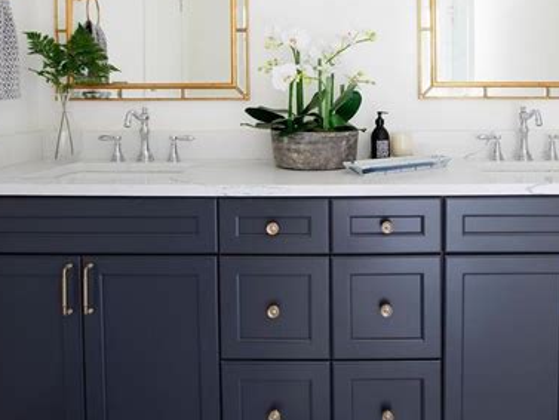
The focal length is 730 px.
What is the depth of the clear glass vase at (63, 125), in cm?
252.0
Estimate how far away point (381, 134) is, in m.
2.441
